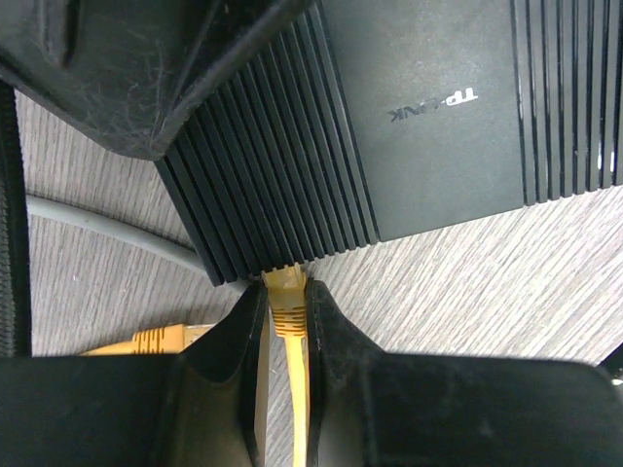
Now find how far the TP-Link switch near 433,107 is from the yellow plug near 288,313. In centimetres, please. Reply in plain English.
The estimated distance from the TP-Link switch near 433,107 to the yellow plug near 288,313 is 7.7 cm.
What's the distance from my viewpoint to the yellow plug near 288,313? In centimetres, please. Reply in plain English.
The estimated depth of the yellow plug near 288,313 from the camera is 13.8 cm.
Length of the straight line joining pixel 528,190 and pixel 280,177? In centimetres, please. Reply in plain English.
A string stretched from pixel 528,190 to pixel 280,177 would measure 7.3 cm.
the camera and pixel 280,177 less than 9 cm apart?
No
